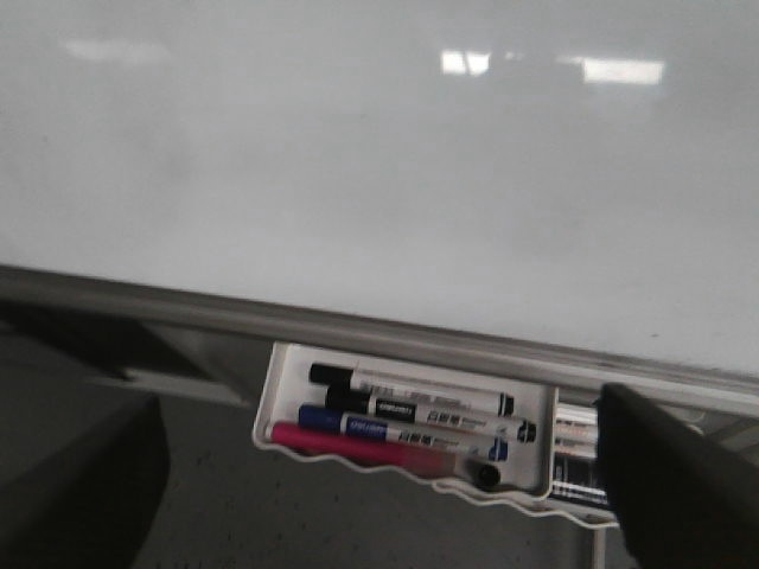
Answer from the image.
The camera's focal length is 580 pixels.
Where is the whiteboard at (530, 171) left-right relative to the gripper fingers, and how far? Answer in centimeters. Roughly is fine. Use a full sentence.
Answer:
Compared with the fingertips, the whiteboard at (530, 171) sits off to the side by 6 centimeters right.
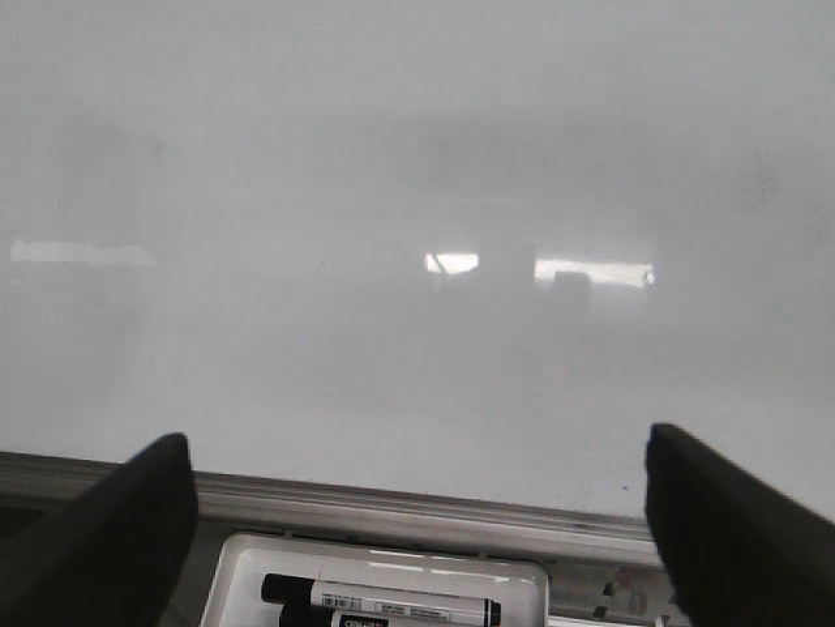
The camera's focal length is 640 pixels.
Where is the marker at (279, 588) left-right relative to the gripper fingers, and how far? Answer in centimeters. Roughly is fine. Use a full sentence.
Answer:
Compared with the fingertips, the marker at (279, 588) sits off to the side by 8 centimeters left.
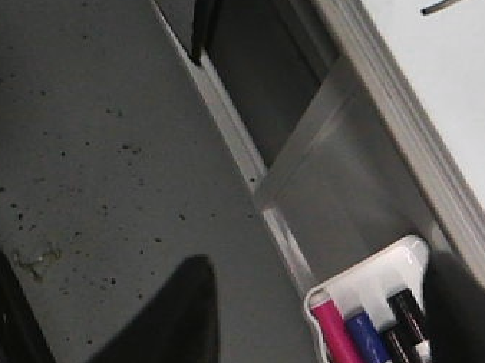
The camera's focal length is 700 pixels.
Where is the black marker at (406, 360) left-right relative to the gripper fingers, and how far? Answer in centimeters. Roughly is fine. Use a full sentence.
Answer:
Compared with the fingertips, the black marker at (406, 360) sits off to the side by 5 centimeters right.
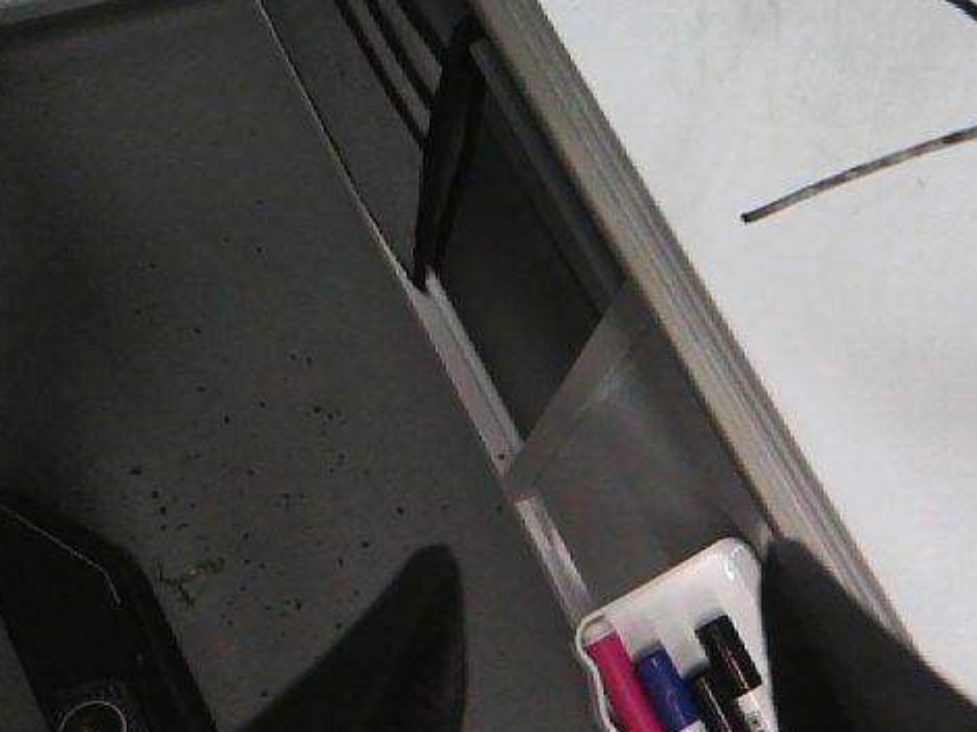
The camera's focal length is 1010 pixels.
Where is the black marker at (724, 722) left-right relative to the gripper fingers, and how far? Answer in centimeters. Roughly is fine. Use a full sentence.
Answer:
Compared with the fingertips, the black marker at (724, 722) sits off to the side by 4 centimeters right.
